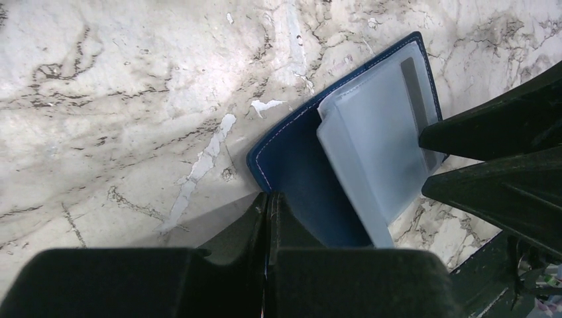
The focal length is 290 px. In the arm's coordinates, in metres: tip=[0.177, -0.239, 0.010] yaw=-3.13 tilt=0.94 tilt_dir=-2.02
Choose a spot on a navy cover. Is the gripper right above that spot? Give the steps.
Navy cover: at (298, 179)
Where the gripper would land: (264, 196)
Offset right in the picture ≈ 0.016 m
Offset up in the picture ≈ 0.009 m
Picture right, in the arm's axes = (cos(yaw), sin(yaw)) = (cos(-3.13), sin(-3.13)) = (-1.000, -0.012)
Picture up, in the arm's axes = (-sin(yaw), cos(yaw)) = (0.012, -1.000)
Move = offset right × picture right + offset up × picture up = 0.016 × (-1.000, -0.012) + 0.009 × (0.012, -1.000) = (-0.016, -0.009) m
Target = tip + move = (0.177, -0.239) + (-0.016, -0.009) = (0.161, -0.248) m
Distance to move = √((-0.016)² + (-0.009)²) = 0.018 m
Lined up (within 0.02 m)? 0.018 < 0.02, so yes
